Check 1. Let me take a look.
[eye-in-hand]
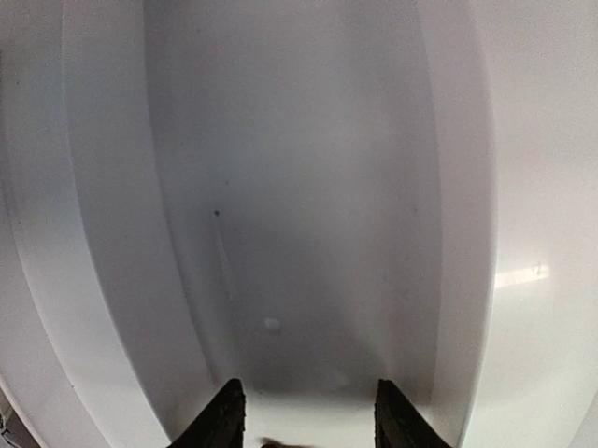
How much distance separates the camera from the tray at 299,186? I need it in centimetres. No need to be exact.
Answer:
8 centimeters
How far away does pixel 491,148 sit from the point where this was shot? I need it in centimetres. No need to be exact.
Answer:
7 centimeters
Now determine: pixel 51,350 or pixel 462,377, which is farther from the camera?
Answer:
pixel 51,350
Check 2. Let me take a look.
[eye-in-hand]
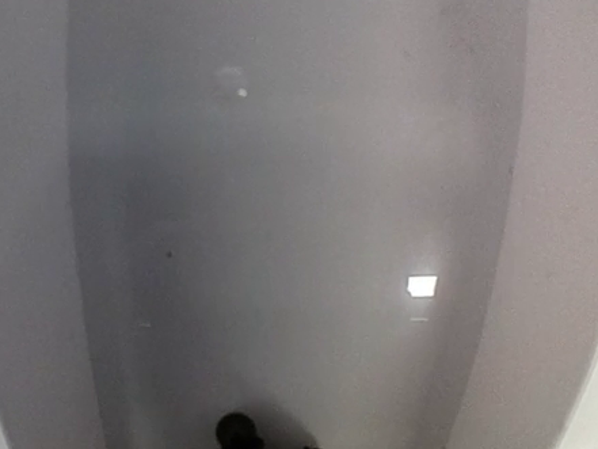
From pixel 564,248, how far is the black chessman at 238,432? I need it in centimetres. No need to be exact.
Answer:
7 centimeters
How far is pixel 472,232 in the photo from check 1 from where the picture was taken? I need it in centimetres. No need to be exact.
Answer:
7 centimeters
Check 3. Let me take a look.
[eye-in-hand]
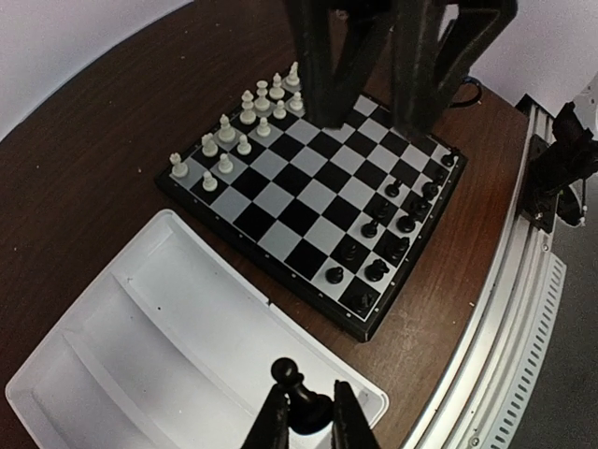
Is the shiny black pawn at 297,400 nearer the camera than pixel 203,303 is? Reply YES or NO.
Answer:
YES
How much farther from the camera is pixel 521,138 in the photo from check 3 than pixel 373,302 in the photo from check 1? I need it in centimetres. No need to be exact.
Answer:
36 centimeters
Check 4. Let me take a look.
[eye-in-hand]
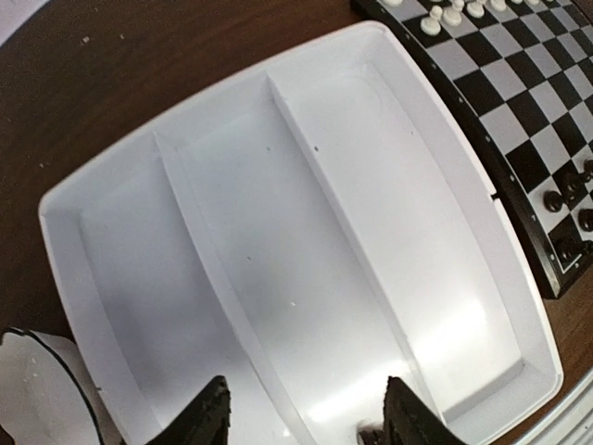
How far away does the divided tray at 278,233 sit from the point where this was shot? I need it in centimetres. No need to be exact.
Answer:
19 centimeters
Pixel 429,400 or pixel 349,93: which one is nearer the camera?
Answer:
pixel 429,400
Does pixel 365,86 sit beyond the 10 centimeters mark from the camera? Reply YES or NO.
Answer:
YES
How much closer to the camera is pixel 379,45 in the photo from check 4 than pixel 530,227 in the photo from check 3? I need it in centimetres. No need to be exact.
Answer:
19 centimeters
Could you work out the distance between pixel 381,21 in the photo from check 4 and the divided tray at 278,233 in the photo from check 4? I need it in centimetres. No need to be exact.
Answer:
18 centimeters
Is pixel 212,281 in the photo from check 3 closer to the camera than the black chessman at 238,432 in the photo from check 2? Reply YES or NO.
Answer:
NO
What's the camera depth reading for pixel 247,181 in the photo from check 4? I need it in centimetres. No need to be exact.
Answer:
20 centimeters
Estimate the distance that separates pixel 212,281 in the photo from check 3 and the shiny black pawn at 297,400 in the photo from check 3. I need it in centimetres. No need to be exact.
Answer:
23 centimeters
